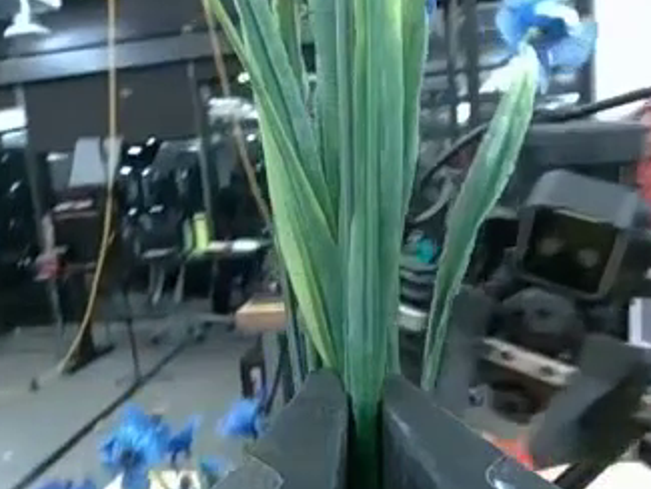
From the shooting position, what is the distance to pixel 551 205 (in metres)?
0.317

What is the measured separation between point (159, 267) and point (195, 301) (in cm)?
44.8

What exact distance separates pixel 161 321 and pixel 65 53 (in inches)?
84.83

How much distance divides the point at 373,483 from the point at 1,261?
557.1 centimetres

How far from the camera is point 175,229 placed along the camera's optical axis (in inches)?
187.35

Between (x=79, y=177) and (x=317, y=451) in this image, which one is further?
(x=79, y=177)

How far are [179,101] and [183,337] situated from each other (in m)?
1.805

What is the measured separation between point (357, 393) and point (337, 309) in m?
0.016

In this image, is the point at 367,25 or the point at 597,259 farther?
the point at 597,259

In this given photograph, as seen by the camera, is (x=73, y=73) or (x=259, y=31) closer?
(x=259, y=31)

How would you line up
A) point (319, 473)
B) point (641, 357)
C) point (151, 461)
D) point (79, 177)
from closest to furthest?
point (319, 473)
point (641, 357)
point (151, 461)
point (79, 177)

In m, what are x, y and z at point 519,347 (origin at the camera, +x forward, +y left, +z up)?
(0.313, -0.093, -0.050)

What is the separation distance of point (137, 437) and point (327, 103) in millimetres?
266

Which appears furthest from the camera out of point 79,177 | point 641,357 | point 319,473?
point 79,177

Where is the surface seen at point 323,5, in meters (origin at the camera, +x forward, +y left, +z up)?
(0.104, 0.001, 0.037)

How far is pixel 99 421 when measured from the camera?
11.364 ft

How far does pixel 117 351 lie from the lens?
4.801 m

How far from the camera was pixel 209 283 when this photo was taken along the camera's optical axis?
16.510 ft

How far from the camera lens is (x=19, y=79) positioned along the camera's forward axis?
490.0 cm

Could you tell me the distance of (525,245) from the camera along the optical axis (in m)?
0.323

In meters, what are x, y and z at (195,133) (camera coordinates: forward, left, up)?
(4.965, 0.996, 0.837)

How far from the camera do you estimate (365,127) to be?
0.337 ft

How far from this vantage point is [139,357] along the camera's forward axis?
15.183 ft
